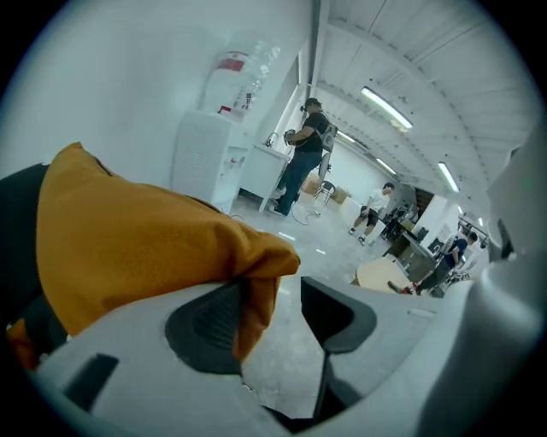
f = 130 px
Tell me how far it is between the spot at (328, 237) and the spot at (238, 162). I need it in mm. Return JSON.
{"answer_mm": 1860}
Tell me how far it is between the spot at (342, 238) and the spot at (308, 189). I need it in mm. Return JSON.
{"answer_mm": 2148}
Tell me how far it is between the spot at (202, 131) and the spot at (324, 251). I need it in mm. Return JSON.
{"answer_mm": 1742}
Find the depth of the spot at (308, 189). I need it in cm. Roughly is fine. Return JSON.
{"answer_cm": 394}
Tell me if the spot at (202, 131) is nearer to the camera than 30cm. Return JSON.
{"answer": false}
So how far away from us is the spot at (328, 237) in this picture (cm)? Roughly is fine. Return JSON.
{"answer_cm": 202}
